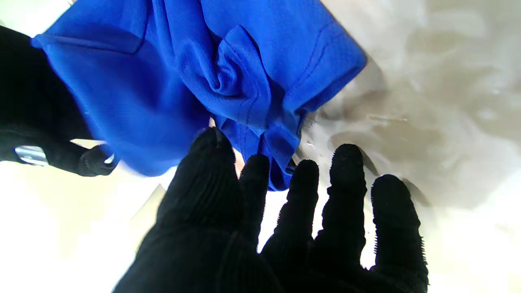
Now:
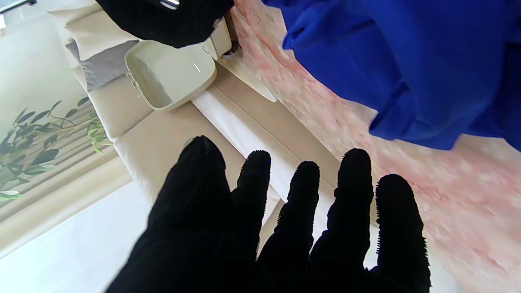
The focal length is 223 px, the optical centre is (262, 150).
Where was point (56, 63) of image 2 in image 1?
out of view
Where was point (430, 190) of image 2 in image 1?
hidden
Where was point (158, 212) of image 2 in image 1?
on the gripper
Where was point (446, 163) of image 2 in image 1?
hidden
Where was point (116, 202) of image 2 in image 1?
out of view
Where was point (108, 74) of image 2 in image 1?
out of view
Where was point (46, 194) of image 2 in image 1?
out of view
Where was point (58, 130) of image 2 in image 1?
out of view
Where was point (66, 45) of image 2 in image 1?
out of view
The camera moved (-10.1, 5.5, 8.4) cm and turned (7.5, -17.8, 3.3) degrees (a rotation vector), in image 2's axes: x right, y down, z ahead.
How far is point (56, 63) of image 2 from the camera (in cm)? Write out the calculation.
Match in image 1: out of view, so can't triangulate
Estimated depth ≈ 73.5 cm
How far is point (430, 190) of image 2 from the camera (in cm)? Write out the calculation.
Match in image 1: hidden, so can't triangulate
Estimated depth ≈ 27.3 cm
